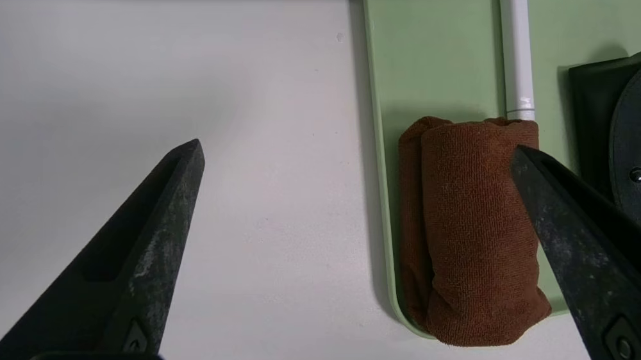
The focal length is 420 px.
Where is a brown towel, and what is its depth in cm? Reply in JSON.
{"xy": [476, 299], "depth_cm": 22.2}
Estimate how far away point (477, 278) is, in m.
0.22
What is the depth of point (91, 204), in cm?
22.9
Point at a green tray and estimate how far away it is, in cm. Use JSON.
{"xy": [622, 0], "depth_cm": 32.7}
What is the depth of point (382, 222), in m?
0.26
